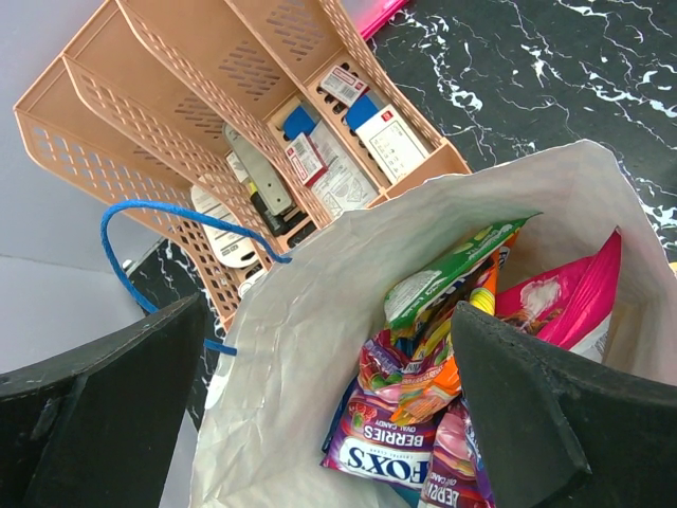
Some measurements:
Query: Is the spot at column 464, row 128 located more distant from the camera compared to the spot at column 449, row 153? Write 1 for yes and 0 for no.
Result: 1
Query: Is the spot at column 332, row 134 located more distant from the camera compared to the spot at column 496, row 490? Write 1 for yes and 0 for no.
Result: 1
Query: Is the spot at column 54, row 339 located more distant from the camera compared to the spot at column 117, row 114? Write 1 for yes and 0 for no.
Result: 1
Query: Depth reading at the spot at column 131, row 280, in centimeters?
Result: 69.3 cm
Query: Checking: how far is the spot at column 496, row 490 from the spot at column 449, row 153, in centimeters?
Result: 37.7 cm
